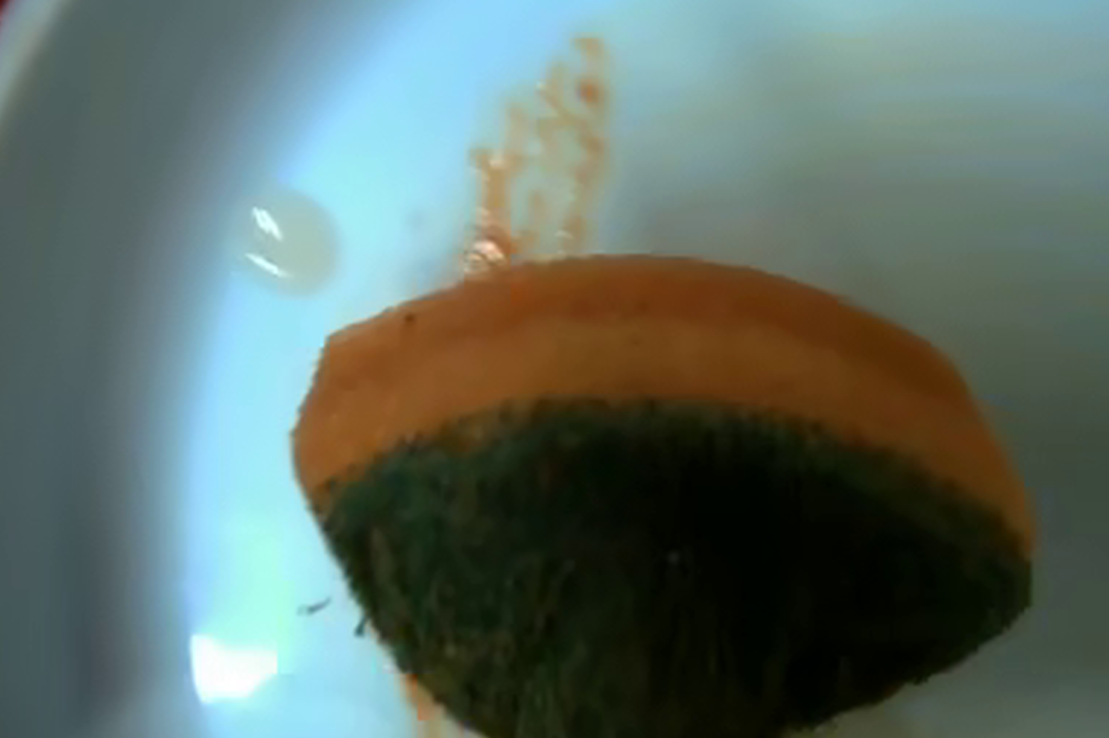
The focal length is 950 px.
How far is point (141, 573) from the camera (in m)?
0.087
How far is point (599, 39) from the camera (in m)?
0.083
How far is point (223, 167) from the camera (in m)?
0.080
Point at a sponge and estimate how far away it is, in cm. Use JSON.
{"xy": [655, 471], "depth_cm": 7.0}
